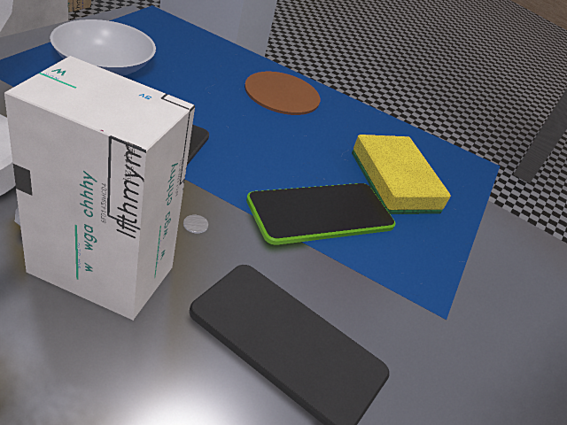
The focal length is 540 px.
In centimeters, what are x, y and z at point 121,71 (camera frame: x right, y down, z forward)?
(-19.0, -16.6, 63.3)

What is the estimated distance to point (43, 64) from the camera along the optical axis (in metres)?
0.649

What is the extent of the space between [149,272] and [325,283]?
0.164 meters

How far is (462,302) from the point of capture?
0.512m

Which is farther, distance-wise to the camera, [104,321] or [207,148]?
[207,148]

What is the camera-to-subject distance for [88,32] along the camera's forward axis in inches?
27.28

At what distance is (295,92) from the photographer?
2.405 feet

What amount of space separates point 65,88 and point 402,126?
0.506 m

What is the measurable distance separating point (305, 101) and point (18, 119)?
447 mm

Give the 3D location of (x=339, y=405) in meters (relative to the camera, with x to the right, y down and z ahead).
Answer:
(0.041, 0.140, 0.391)

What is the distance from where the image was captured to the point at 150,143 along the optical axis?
31.3cm

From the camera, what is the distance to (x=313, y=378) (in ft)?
1.321

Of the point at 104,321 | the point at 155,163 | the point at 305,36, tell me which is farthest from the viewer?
the point at 305,36

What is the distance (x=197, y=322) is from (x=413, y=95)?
209.4 cm

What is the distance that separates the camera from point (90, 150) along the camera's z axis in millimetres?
323

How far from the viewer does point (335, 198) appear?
57.1 cm

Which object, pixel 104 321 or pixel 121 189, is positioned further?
pixel 104 321

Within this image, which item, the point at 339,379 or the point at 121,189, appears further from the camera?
the point at 339,379

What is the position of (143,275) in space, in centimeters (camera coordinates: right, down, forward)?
(-10.3, 4.7, 39.5)

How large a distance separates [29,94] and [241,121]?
350 millimetres

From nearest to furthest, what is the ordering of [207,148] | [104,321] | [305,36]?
[104,321] < [207,148] < [305,36]

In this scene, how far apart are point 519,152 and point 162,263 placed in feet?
6.707

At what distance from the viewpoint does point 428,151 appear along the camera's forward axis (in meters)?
0.705
